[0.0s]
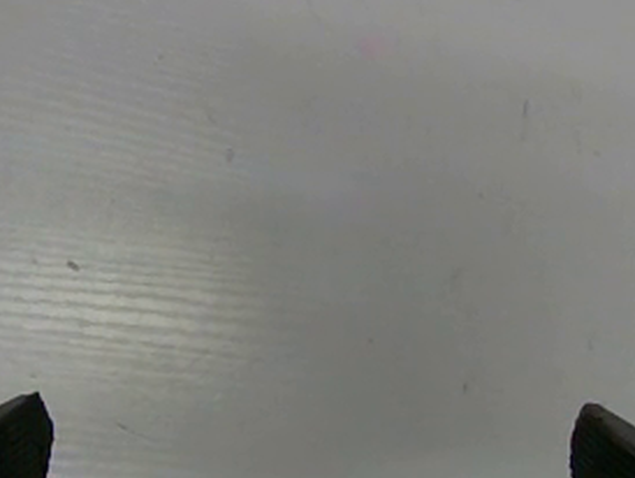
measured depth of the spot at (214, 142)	318 mm
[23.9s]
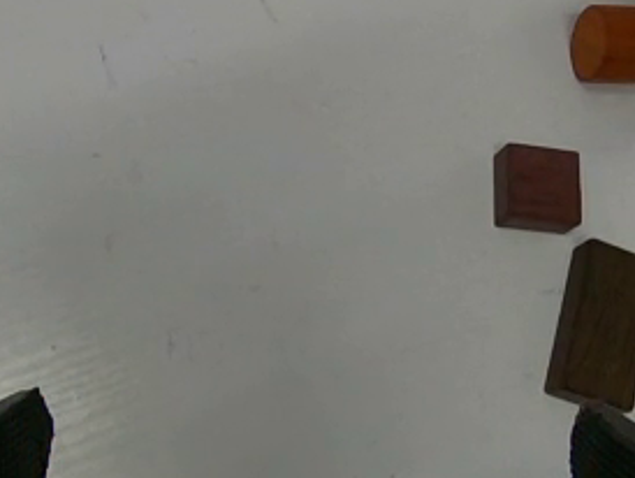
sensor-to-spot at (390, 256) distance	327 mm
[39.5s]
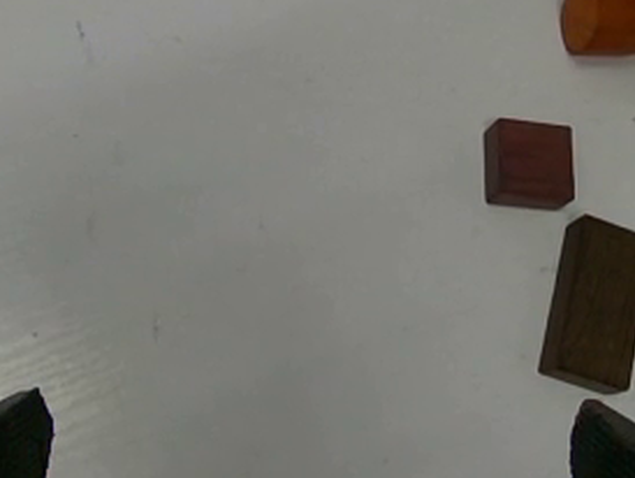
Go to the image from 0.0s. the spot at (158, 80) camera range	320 mm
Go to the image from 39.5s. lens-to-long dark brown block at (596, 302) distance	319 mm
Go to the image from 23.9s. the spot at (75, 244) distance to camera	303 mm
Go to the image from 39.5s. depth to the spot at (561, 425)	317 mm
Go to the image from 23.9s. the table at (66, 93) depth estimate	318 mm
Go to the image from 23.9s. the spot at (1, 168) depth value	305 mm
